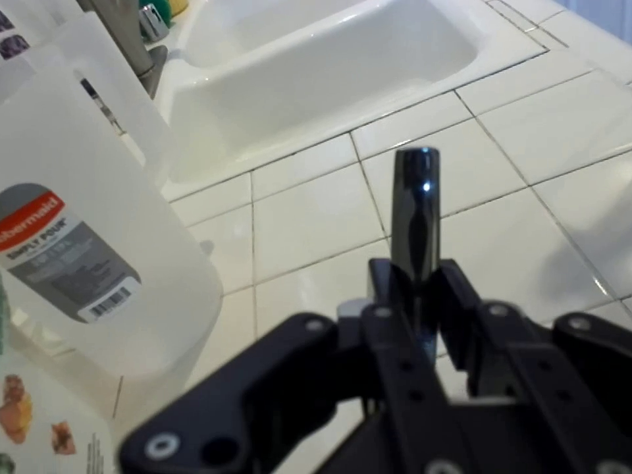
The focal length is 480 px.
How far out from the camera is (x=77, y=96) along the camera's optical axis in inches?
10.81

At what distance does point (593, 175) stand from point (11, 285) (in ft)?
1.241

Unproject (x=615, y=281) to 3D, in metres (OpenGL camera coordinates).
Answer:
(0.174, -0.026, -0.276)

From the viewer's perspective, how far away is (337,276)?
1.186ft

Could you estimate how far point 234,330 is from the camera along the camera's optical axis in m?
0.363

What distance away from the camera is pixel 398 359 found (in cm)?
9.9

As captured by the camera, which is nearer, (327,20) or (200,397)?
(200,397)

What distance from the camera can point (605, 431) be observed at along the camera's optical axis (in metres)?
0.076

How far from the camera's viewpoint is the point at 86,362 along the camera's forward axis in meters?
0.392

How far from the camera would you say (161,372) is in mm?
361

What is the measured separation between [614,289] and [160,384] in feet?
1.001

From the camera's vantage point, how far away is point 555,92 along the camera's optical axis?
41.7cm

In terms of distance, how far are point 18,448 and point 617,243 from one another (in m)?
0.330

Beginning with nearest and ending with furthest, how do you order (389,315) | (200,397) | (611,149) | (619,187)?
1. (200,397)
2. (389,315)
3. (619,187)
4. (611,149)

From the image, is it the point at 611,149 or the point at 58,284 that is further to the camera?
the point at 611,149

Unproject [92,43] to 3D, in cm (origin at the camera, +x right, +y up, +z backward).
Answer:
(-14.7, 12.7, -32.2)

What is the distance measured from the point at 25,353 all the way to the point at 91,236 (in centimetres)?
7.1

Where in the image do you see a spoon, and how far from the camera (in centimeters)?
[415,217], 15.9 centimeters
